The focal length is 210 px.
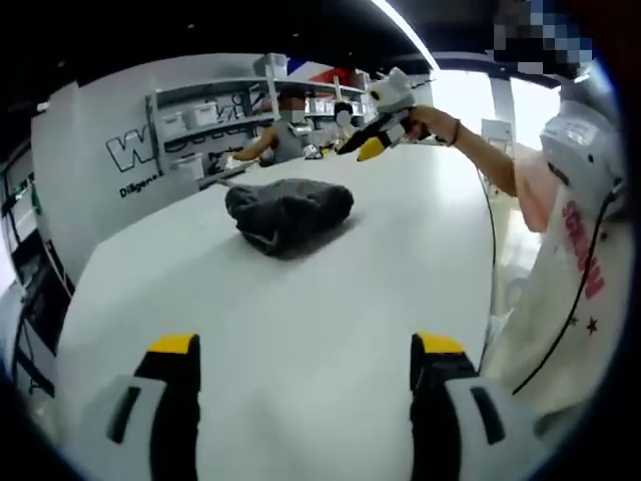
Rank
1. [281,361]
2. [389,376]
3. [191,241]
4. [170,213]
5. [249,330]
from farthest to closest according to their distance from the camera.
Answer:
[170,213]
[191,241]
[249,330]
[281,361]
[389,376]

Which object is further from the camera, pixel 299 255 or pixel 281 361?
pixel 299 255

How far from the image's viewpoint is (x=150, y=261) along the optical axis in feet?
1.183

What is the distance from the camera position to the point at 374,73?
184.89 inches

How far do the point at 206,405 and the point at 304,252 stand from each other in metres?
0.242

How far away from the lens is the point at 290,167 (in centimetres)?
105.6

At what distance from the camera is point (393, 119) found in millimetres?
303

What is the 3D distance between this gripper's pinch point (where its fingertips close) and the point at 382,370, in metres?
0.078

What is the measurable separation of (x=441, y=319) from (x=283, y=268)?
206 mm

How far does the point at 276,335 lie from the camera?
18.6 centimetres

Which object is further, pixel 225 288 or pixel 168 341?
pixel 225 288

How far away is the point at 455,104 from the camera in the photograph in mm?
4059

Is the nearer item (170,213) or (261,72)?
(170,213)

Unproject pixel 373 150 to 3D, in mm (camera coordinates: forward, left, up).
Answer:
(302, -89, 141)

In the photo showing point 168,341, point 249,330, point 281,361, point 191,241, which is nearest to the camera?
point 168,341

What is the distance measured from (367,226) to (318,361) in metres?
0.250

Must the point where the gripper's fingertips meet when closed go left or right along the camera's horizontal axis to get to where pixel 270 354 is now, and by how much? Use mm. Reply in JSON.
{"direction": "left", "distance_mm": 38}

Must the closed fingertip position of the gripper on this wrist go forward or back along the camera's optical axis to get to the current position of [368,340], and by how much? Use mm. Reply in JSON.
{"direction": "forward", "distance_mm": 44}

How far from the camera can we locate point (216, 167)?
7.639ft

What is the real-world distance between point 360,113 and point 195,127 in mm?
4414

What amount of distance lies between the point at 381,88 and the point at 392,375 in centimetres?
41.6

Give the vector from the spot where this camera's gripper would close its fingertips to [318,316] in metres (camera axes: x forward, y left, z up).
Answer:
(0.078, -0.006, -0.025)

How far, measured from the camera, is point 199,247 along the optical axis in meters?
0.383

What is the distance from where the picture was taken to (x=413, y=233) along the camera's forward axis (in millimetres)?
315

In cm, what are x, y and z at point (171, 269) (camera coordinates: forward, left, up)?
(31.9, 26.4, -5.2)

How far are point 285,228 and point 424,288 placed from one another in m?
0.199

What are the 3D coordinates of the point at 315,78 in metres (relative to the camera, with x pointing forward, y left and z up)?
(3.973, -0.001, 3.882)
